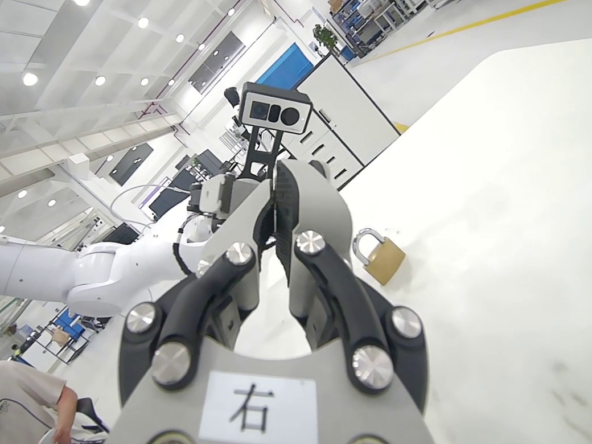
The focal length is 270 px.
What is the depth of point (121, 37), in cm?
397.7
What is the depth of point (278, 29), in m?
5.50
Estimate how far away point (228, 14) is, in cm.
553.4
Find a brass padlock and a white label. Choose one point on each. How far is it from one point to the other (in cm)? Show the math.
Brass padlock: at (384, 260), depth ~ 29.8 cm
White label: at (245, 408), depth ~ 5.2 cm
Difference in the image plane ~ 14.4 cm
Depth difference = 29.8 - 5.2 = 24.6 cm
Distance = sqrt(difference in the image plane**2 + depth difference**2) = sqrt(14.4**2 + 24.6**2) = 28.5 cm
